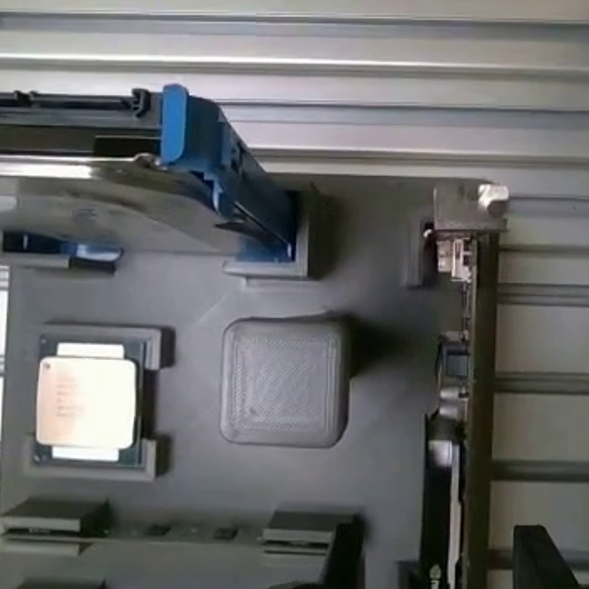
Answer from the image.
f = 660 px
**Question:** What's the ribbed grey block at (283,365)'s width? Report lengths in cm.
**Answer:** 3 centimeters

**Question:** Distance of the ribbed grey block at (283,365) from the lens? Report lengths in cm.
**Answer:** 15 centimeters

